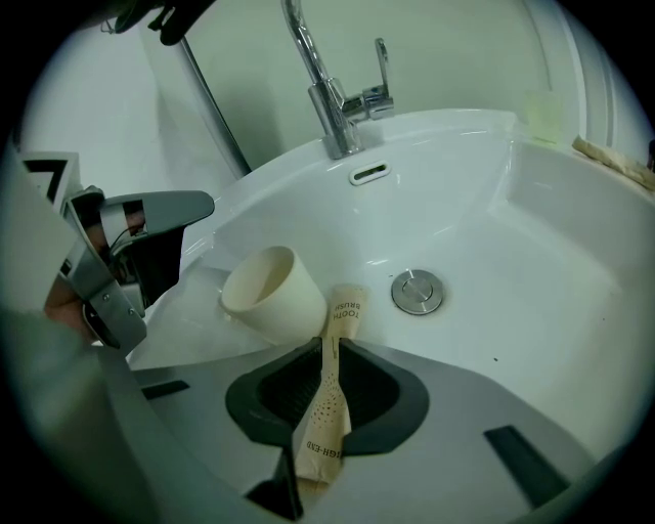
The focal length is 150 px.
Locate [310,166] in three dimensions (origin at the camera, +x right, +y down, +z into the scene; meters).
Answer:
(-0.029, -0.153, 0.224)

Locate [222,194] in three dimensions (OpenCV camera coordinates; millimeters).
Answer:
(-192, -120, 234)

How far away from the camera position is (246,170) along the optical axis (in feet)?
1.18

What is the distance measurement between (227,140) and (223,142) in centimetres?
1.6

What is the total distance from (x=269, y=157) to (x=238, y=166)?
9.0cm

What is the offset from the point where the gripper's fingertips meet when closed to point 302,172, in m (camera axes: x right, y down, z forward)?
(-0.034, -0.192, 0.113)

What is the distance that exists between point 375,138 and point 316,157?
9.6 centimetres

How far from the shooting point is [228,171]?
31.8cm

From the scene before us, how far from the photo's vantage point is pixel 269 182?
0.772 feet

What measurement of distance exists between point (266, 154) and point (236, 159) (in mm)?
86

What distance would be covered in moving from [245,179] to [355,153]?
187 mm

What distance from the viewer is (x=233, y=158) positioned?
0.33 meters

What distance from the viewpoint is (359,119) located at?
15.6 centimetres

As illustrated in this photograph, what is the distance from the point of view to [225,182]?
0.31m

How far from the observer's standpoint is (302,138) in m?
0.33

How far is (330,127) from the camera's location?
167 millimetres

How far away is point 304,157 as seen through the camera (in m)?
0.22

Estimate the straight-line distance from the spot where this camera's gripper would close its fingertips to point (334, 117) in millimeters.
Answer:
243

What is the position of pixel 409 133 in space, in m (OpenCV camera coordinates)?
(0.131, -0.208, 0.191)

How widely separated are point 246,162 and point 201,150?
12.9 cm

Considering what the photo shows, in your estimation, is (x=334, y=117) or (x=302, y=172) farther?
(x=302, y=172)
